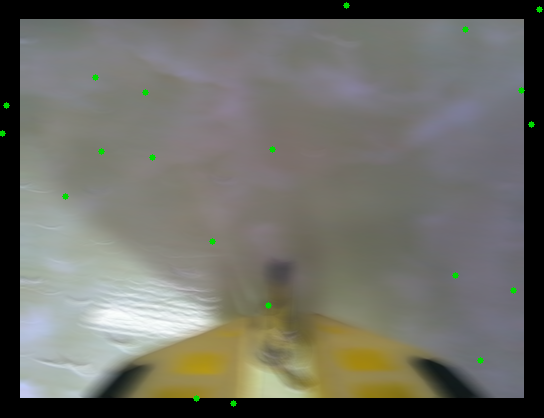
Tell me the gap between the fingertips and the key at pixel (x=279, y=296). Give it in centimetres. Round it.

1 cm

